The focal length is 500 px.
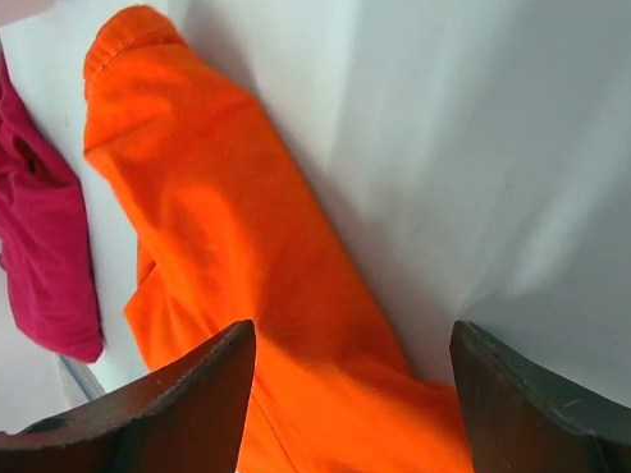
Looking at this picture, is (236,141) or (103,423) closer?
(103,423)

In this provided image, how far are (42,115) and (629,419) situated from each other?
1.374ft

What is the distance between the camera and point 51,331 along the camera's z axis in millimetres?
427

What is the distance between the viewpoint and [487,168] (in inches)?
5.01

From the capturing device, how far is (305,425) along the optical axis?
0.168 meters

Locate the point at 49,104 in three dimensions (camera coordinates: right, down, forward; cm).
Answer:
(-18.5, -9.2, 37.0)

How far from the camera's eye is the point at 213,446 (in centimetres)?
10.4

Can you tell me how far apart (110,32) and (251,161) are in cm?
6.8

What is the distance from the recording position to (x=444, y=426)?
14.0 centimetres

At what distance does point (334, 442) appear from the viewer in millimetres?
162

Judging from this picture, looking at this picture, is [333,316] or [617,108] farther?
[333,316]

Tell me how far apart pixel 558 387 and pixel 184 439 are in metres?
0.067

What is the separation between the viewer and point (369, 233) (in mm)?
168

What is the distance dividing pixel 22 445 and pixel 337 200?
5.28 inches

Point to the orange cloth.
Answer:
[263, 340]

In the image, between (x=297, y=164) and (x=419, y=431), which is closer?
(x=419, y=431)

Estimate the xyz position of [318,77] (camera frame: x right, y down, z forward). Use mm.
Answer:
(1, -51, 164)

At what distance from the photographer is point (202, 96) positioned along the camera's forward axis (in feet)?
0.586
